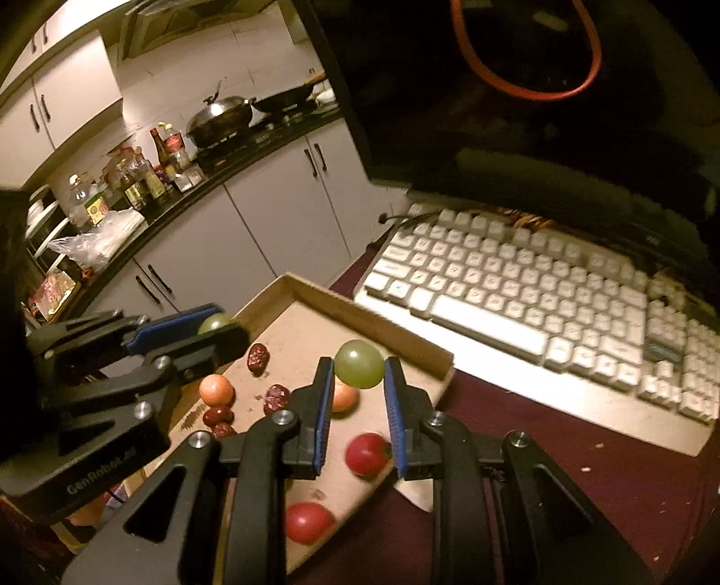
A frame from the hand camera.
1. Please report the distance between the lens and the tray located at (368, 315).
23.1 centimeters.
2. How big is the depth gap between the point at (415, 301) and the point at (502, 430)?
7.5 centimeters.
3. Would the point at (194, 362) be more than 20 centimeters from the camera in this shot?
No.
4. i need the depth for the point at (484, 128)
20.3 centimeters.
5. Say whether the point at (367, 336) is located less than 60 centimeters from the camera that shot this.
Yes.
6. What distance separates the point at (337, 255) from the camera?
131.1 centimeters.
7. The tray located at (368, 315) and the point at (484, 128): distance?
20.5 centimeters.
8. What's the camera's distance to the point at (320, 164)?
104.4 centimeters.
